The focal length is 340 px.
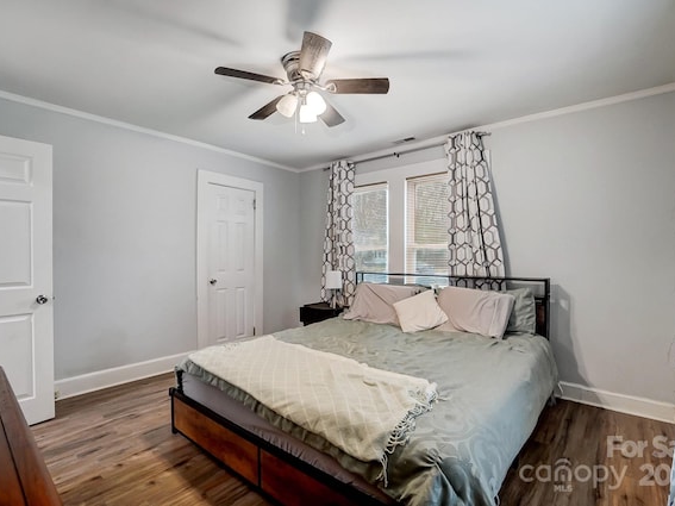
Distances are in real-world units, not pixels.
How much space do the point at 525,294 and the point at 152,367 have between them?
12.0 feet

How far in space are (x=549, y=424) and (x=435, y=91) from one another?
8.63 ft

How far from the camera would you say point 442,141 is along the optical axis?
3.48 m

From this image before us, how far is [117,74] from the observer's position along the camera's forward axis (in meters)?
2.38

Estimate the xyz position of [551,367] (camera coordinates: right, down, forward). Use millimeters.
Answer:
(1618, 860, 2476)

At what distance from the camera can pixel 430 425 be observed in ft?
4.46

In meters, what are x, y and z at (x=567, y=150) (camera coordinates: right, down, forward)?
(1.99, -0.88, 2.83)

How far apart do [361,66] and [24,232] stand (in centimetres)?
272

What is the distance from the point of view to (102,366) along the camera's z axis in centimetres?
322

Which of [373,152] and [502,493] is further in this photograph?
[373,152]

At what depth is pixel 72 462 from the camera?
2108 millimetres

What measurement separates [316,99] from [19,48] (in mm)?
1809

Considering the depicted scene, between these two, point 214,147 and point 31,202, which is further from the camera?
point 214,147

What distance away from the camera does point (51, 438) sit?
7.81 ft

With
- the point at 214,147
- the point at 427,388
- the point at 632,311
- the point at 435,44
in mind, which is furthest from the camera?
the point at 214,147

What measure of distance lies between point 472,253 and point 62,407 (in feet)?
12.4

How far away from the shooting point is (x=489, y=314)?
269 cm

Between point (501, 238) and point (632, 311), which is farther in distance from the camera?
point (501, 238)

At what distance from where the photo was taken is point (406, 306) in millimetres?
3102

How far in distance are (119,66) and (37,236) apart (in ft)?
4.65

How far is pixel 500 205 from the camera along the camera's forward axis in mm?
3169

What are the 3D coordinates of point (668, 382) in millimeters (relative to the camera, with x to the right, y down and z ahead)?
(2467, 965, 2417)

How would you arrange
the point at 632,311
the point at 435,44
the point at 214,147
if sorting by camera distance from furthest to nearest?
the point at 214,147
the point at 632,311
the point at 435,44
